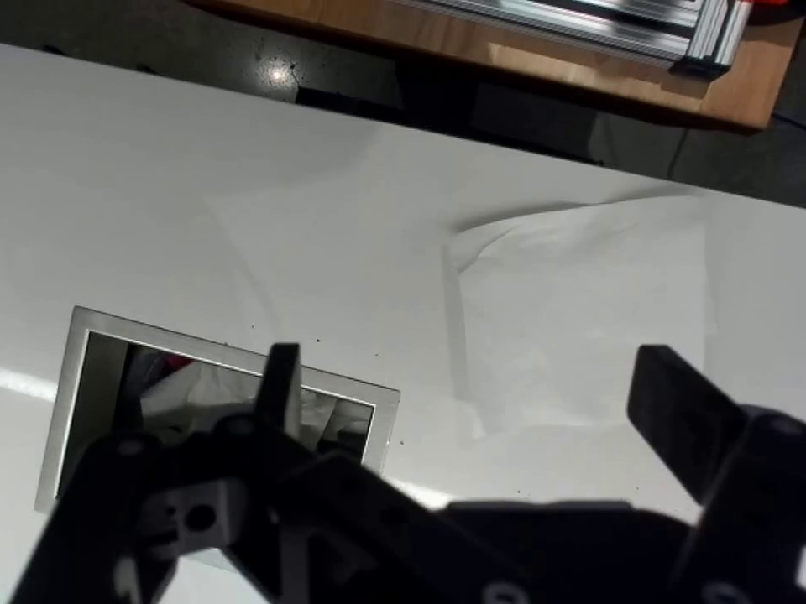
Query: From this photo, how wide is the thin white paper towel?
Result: Looks like 0.177 m.
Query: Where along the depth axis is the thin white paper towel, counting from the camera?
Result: 0.468 m, roughly.
